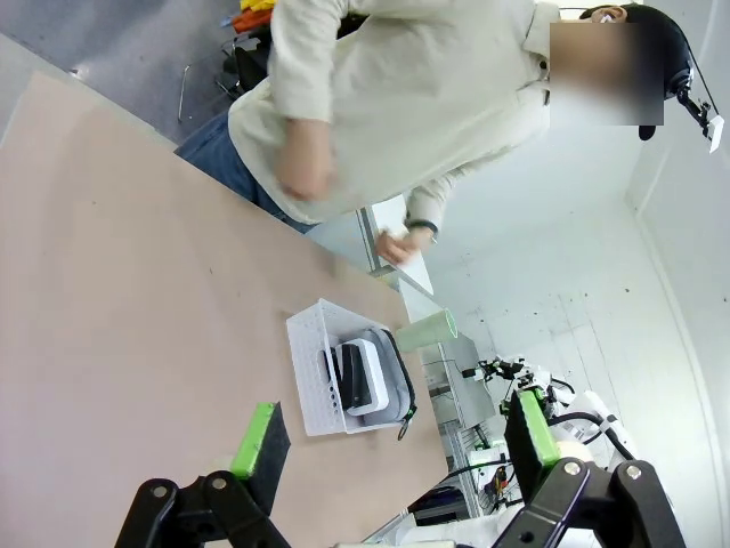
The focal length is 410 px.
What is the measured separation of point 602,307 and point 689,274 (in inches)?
34.79

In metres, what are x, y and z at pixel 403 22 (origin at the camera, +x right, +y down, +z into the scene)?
(0.060, -0.403, 0.559)

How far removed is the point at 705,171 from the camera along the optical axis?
2230 mm

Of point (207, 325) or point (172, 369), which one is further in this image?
point (207, 325)

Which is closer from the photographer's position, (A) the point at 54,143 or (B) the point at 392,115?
(A) the point at 54,143

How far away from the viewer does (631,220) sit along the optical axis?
3.44m

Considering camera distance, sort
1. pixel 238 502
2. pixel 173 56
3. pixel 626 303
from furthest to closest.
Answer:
pixel 626 303, pixel 173 56, pixel 238 502

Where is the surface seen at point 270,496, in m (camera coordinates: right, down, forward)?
(-0.027, 0.062, 0.106)

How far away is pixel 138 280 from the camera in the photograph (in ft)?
1.35

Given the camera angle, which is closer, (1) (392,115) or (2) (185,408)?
(2) (185,408)

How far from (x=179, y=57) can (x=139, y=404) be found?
255.8cm

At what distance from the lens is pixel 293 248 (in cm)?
78.2

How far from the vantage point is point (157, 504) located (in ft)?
0.26

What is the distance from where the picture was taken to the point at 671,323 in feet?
9.65

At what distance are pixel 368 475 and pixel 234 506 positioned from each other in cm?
70.3

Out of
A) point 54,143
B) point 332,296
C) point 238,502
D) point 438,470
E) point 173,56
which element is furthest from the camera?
point 173,56

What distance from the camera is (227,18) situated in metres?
2.93

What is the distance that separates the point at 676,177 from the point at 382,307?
3056 millimetres

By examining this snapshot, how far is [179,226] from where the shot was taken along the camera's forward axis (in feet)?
1.66

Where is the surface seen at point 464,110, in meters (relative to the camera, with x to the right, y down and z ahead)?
(0.171, -0.290, 0.653)

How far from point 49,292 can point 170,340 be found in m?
0.15

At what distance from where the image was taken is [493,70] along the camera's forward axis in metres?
0.60

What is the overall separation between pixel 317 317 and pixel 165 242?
0.26 metres
